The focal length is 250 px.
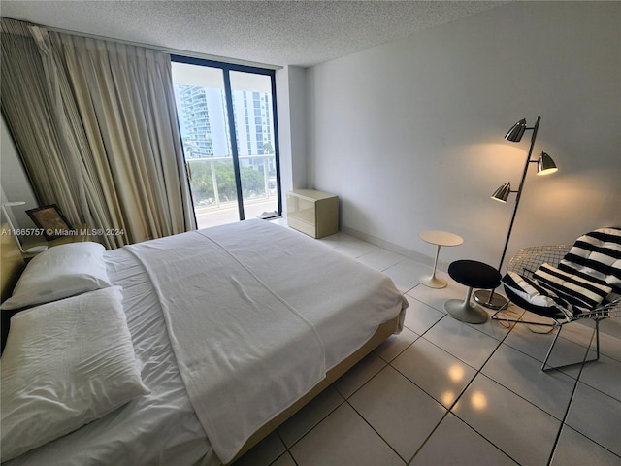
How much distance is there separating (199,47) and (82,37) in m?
1.05

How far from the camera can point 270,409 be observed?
3.59 ft

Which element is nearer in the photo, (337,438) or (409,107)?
(337,438)

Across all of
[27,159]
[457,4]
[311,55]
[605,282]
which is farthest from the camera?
[311,55]

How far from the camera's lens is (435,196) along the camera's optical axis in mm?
2773

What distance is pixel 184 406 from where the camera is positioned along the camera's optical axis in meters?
0.93

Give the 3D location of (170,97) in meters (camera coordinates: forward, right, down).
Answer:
(2.99, -1.68, -1.62)

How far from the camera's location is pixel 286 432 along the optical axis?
1.36m

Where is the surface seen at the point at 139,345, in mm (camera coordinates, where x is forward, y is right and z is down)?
(1193, -818, 535)

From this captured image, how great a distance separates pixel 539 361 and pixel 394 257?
1666mm

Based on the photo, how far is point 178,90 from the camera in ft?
11.0

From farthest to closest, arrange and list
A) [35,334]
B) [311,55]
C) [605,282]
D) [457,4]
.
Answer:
[311,55], [457,4], [605,282], [35,334]

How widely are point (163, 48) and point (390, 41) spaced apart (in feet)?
8.32

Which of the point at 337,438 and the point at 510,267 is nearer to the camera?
the point at 337,438

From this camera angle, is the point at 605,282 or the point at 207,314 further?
the point at 605,282

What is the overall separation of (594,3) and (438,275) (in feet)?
7.68

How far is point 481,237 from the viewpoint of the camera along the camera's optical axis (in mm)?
2508

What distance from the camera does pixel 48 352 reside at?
997 millimetres

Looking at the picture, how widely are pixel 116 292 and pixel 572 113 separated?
3311 millimetres

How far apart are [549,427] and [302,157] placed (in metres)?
3.97

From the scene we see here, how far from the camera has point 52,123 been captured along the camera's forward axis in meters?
2.40

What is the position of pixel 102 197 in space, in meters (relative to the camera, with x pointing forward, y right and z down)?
(2.78, -2.32, -0.39)

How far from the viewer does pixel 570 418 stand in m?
1.38
